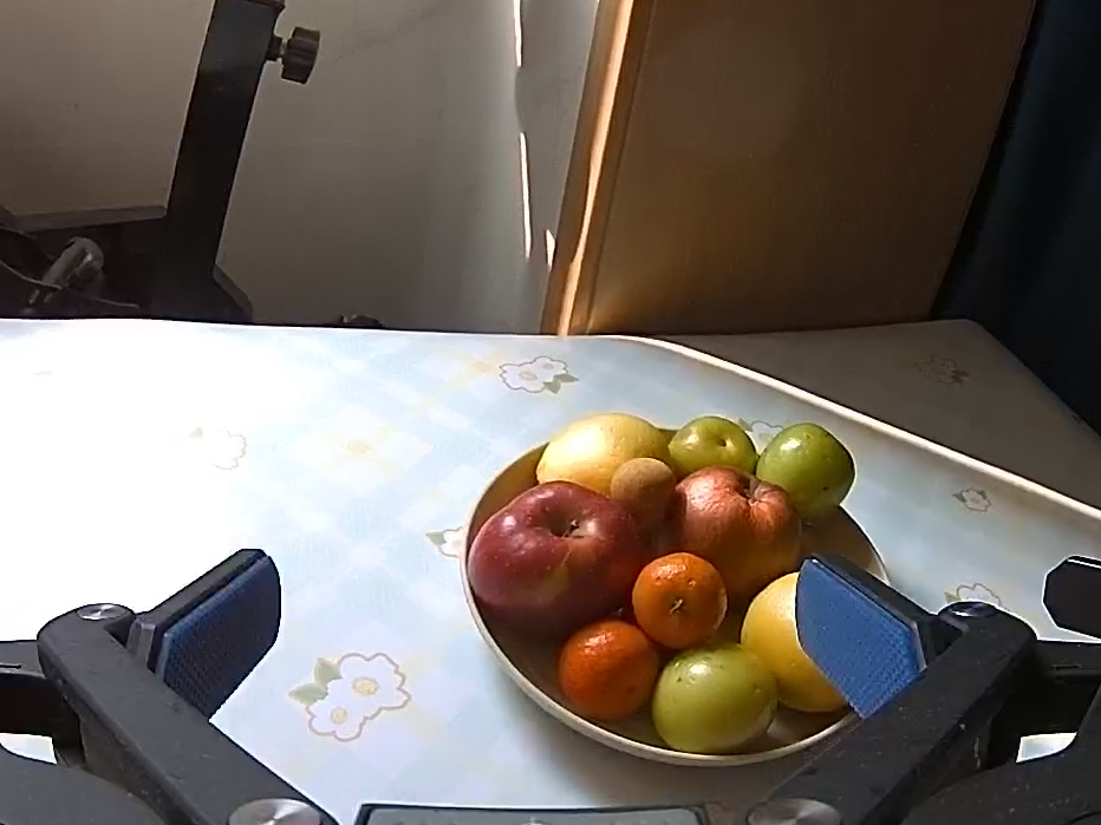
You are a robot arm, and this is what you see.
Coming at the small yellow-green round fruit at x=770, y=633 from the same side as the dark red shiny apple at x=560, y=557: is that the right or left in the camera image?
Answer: left
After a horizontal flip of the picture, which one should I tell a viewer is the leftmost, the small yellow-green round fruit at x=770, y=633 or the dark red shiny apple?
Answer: the small yellow-green round fruit
